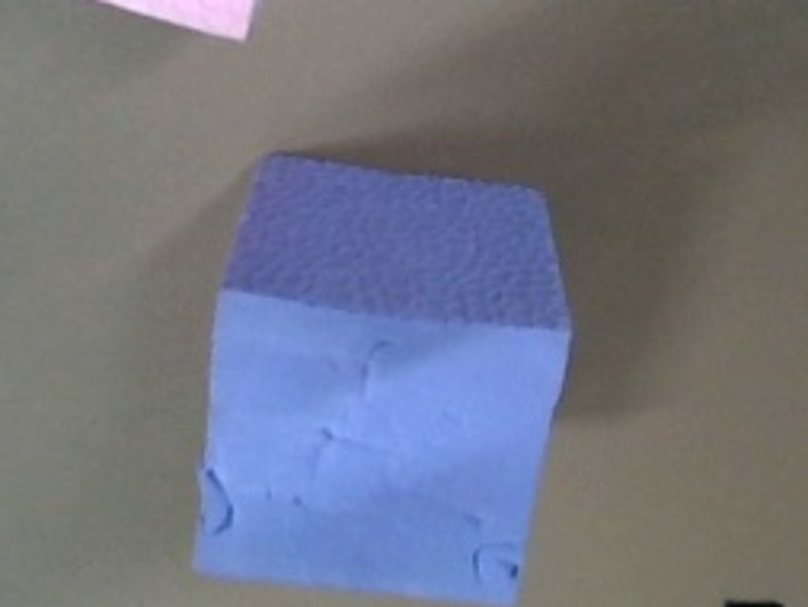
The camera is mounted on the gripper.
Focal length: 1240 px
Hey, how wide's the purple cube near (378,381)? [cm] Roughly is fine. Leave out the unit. 6
